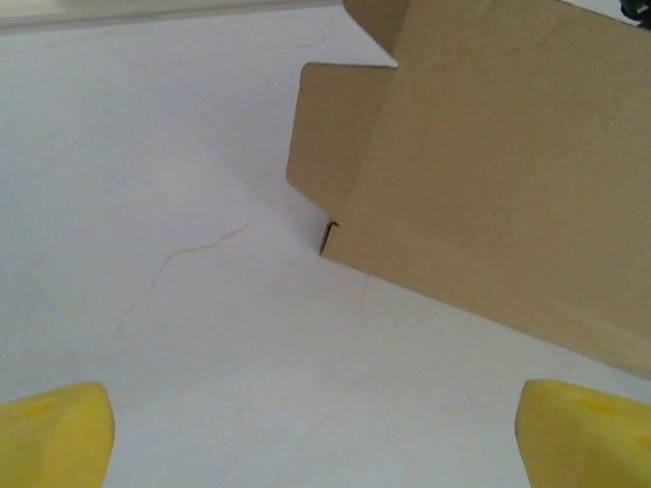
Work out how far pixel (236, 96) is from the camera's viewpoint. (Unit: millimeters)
490
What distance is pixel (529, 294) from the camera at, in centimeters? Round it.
36
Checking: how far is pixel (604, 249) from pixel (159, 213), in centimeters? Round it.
32
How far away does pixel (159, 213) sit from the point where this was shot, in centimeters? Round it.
41
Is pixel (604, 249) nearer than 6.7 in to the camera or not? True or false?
false
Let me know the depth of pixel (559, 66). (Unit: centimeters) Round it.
21
